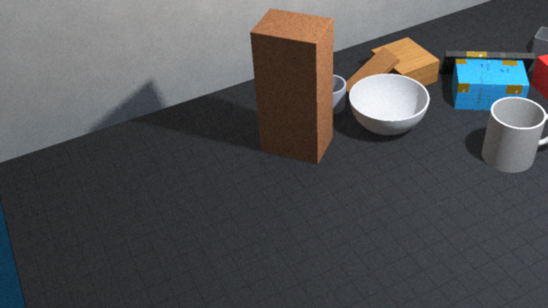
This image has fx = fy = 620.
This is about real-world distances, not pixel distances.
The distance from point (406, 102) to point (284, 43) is 34 centimetres.
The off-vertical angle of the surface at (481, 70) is 90 deg.
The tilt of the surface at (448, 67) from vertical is 29 deg.
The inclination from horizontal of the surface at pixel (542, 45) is 90 deg.
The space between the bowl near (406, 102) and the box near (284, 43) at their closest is 4 centimetres.
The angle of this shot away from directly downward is 49 deg.
